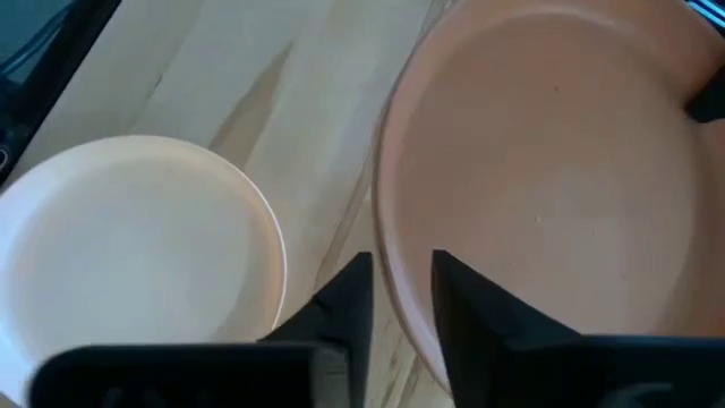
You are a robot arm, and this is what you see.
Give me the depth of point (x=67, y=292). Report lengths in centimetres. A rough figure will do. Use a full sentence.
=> Point (x=67, y=292) sits 24 cm from the camera.
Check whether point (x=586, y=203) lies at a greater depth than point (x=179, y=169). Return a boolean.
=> False
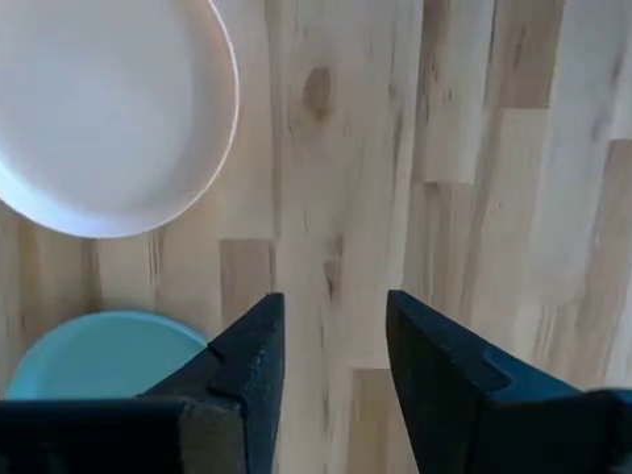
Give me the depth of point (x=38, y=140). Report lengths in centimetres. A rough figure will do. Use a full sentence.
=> Point (x=38, y=140) sits 28 cm from the camera.
